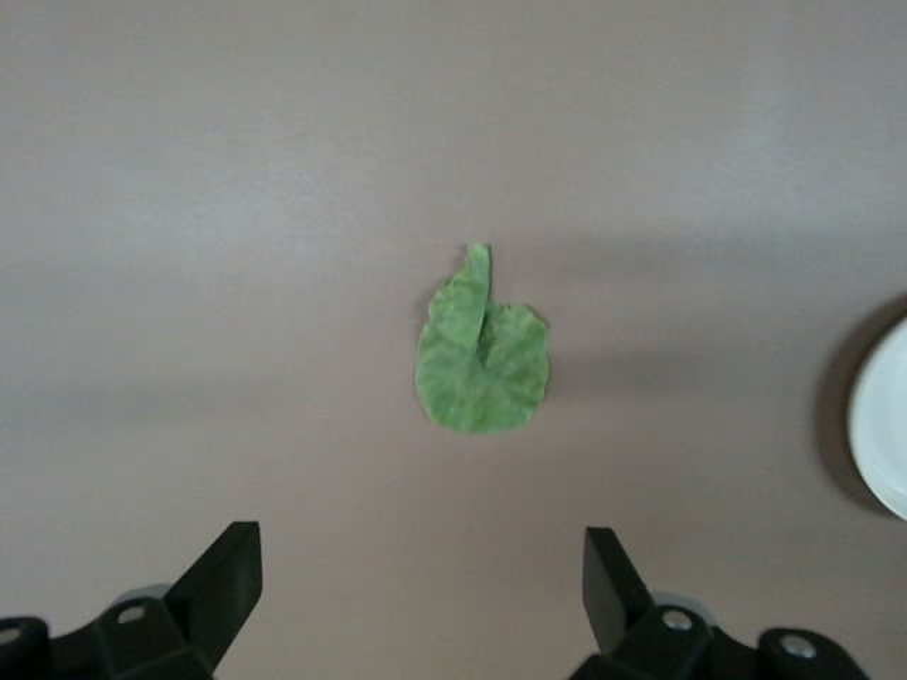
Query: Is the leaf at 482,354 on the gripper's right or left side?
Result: Right.
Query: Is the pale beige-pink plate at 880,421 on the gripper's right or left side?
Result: Right.
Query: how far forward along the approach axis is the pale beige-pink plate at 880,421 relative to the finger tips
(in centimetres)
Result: 26.3 cm.
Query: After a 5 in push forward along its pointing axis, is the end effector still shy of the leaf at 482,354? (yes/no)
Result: Yes.
